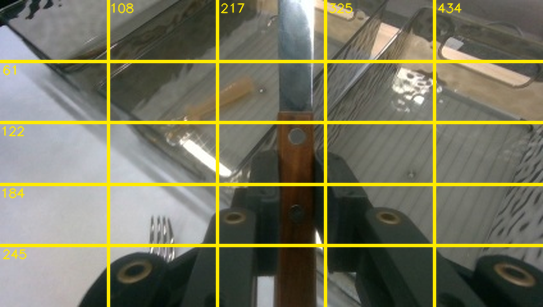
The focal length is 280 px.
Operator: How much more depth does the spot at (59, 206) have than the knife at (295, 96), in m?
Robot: 0.172 metres.
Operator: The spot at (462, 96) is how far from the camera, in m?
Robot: 0.305 metres.
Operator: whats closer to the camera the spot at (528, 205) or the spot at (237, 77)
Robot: The spot at (528, 205).
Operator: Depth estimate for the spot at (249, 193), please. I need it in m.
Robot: 0.071 metres.
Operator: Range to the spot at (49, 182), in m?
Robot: 0.278 metres.
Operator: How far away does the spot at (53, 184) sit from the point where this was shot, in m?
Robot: 0.276 metres.
